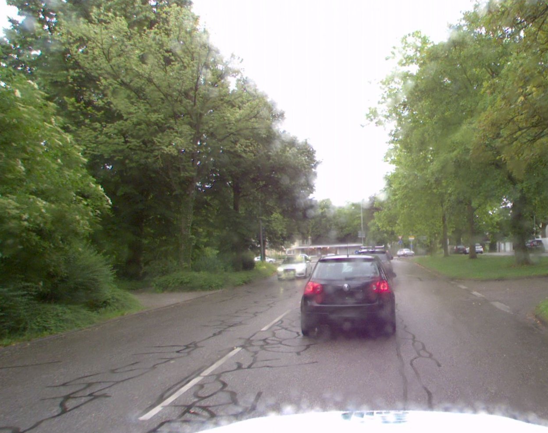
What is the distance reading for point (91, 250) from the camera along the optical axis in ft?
44.5

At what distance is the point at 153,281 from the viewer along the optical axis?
22.2 m

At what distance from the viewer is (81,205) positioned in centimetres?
1080

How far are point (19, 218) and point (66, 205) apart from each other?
973mm

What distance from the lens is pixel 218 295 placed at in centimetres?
1800

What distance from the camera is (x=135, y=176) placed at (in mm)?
25705

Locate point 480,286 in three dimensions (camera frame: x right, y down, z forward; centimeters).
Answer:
(796, 263, 1486)

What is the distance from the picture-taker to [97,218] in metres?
12.2

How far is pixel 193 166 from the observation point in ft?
71.2

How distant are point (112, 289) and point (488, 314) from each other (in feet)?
37.8

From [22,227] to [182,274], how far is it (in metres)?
12.6

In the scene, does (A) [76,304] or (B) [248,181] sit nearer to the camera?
(A) [76,304]

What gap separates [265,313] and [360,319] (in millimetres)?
4343

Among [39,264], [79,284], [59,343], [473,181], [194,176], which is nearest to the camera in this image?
[59,343]

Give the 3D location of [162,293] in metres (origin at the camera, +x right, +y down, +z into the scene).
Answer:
(-4.82, 3.57, 21.05)

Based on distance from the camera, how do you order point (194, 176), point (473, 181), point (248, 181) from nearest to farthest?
point (473, 181) → point (194, 176) → point (248, 181)

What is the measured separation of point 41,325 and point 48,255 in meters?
1.57

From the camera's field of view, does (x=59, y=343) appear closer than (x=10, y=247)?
Yes

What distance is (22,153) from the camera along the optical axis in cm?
1064

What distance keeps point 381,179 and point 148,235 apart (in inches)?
818

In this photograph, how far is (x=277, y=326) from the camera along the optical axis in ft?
29.4

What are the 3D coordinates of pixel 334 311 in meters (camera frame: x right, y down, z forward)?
(1.07, 1.61, 7.08)

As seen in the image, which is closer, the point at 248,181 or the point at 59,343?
the point at 59,343
